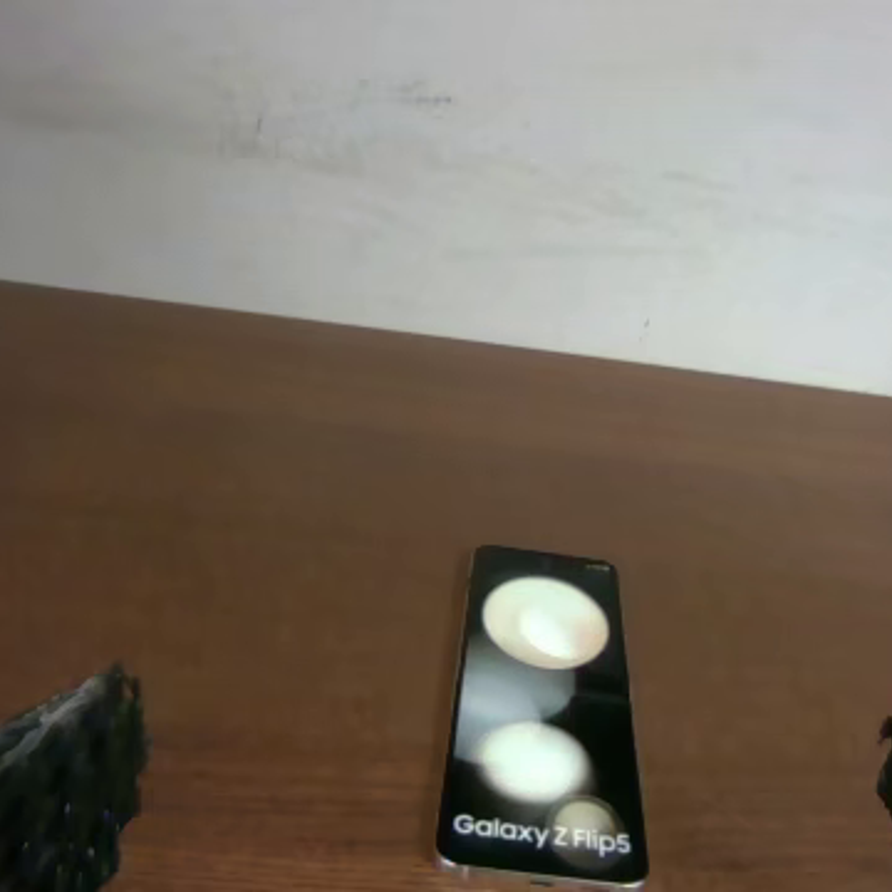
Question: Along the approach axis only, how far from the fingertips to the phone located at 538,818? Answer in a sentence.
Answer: The forward offset of the phone located at 538,818 from the gripper's fingertips along the tool axis is 12 centimetres.

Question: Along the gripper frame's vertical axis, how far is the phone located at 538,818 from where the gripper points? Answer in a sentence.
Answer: The gripper's vertical error to the phone located at 538,818, expressed in its own frame, is 16 centimetres down.

